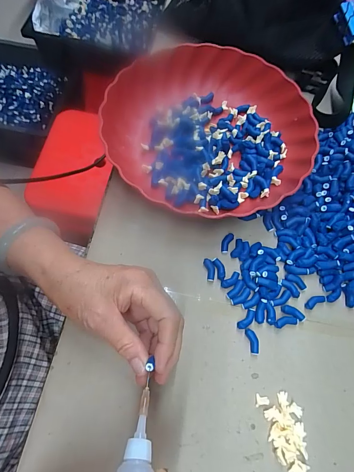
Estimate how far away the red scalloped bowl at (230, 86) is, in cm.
33.6
